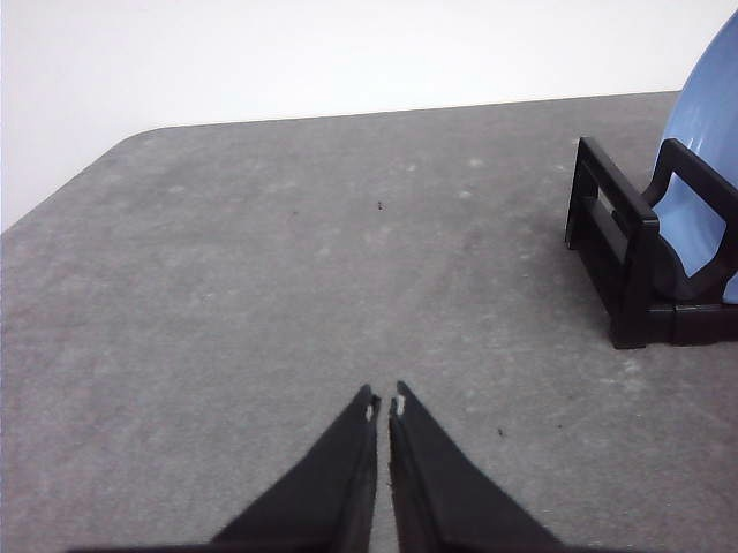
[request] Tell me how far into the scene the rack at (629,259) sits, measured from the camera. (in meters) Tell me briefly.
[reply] Close to 0.27 m.
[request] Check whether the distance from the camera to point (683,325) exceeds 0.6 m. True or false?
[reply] false
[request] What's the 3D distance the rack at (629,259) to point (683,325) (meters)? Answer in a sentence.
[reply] They're about 0.05 m apart.
